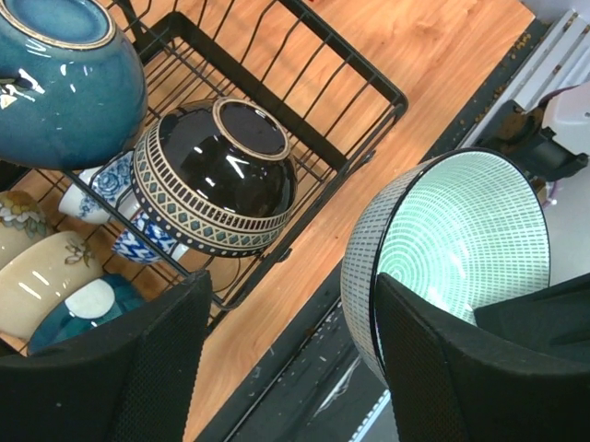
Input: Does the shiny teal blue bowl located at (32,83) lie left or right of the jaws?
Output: I'm going with left.
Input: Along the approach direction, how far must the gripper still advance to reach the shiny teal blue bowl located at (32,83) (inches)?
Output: Estimated 4.2 in.
